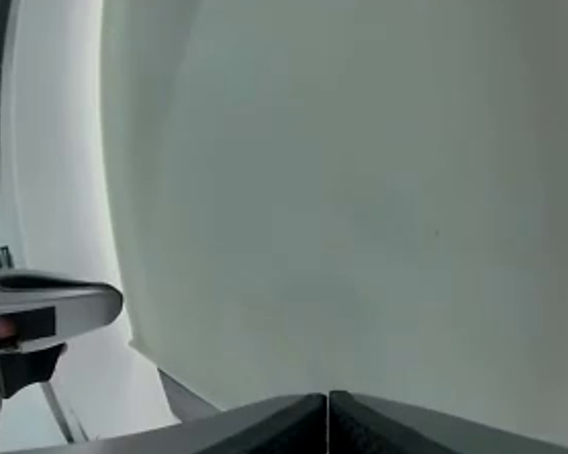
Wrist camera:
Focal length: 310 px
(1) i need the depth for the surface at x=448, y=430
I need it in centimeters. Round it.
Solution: 7
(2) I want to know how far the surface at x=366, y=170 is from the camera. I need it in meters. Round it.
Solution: 0.22
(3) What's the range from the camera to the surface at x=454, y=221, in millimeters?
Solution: 182
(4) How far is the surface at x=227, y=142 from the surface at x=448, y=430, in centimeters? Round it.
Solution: 31
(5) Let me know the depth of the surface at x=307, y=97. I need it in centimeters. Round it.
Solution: 24
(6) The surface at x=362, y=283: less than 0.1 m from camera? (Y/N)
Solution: N
